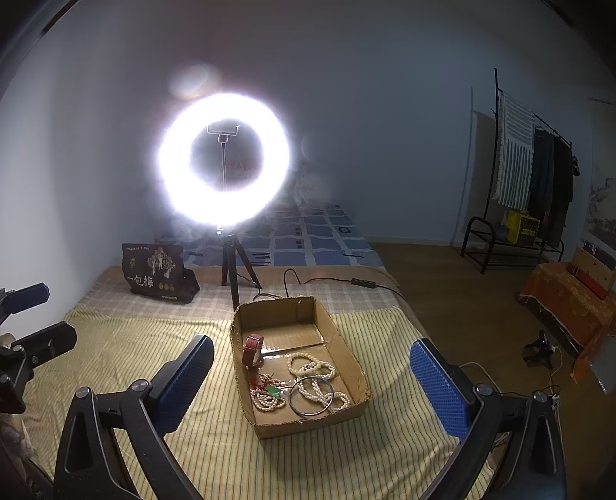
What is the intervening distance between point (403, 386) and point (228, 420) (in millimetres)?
296

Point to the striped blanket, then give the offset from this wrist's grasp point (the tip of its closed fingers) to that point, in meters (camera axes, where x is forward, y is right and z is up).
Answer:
[162,346], offset (0.276, -0.309, -0.129)

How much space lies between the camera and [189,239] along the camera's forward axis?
3.223 feet

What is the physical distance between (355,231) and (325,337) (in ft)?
2.647

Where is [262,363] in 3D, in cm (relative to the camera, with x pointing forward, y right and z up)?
(39.8, -8.5, -17.3)

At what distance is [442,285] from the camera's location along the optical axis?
1.354 m

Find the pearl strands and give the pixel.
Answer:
(310, 365)

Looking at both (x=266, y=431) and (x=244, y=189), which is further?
(x=244, y=189)

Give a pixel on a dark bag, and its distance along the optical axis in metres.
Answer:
(158, 279), 0.527 metres

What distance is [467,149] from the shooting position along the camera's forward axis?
1569mm

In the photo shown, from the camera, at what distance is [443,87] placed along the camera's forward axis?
1317 mm

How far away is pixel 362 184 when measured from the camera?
5.680ft

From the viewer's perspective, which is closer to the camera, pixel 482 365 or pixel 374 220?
pixel 482 365

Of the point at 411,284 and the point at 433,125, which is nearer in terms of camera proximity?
the point at 411,284

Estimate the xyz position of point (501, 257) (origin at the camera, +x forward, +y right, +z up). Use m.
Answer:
(1.786, 1.898, 0.094)

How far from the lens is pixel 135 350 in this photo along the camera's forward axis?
37.9cm

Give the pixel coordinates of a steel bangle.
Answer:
(311, 400)

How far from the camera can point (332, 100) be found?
141.4 centimetres

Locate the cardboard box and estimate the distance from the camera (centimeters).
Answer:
[349,369], 35.6 centimeters

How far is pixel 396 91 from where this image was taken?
4.499 feet

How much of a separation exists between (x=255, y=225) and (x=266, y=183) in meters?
0.728

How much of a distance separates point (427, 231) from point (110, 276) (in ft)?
7.310

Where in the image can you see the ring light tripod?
(231, 269)
